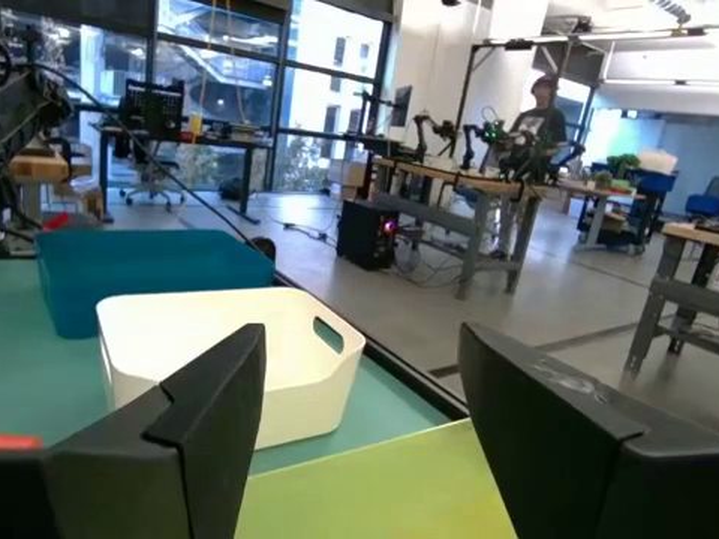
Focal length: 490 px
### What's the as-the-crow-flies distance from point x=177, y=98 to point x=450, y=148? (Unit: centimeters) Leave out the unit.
202.4

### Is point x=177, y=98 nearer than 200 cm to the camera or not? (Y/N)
N

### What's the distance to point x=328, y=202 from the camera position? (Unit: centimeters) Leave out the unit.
514.9

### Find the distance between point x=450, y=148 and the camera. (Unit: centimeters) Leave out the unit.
350.6

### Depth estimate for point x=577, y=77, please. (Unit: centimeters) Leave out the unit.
502.8

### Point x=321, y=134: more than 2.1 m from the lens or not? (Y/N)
Y

